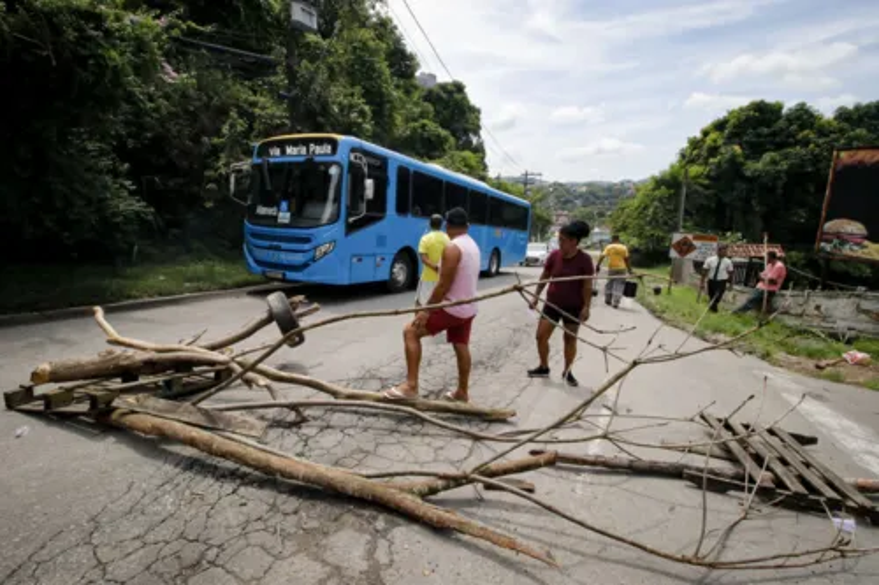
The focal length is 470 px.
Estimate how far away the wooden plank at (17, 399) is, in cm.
358.2
